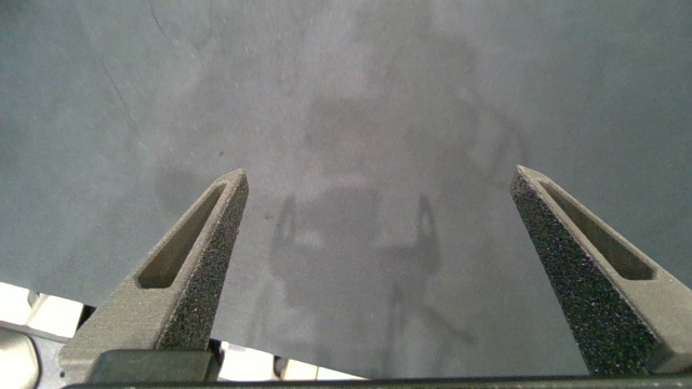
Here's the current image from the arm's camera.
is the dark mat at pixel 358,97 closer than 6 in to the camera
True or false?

false

